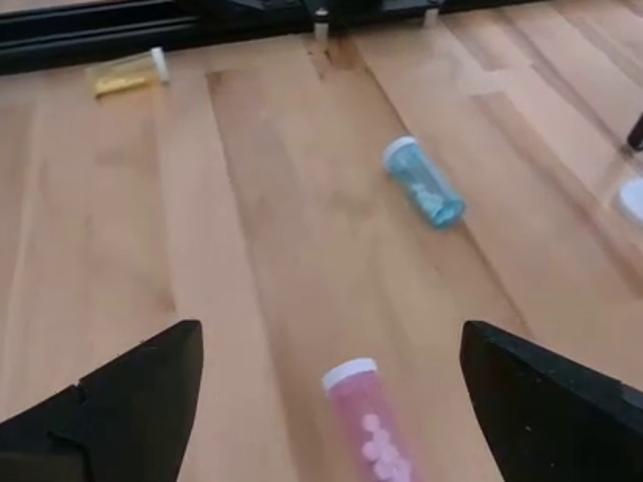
Query: Does the teal vial near (423,182) lie within pixel columns width / 2 to width?
Result: yes
Query: Reading the photo row by row from the bottom, which of the teal vial near (423,182) or the pink vial near (373,435) would you reach first?
Result: the pink vial
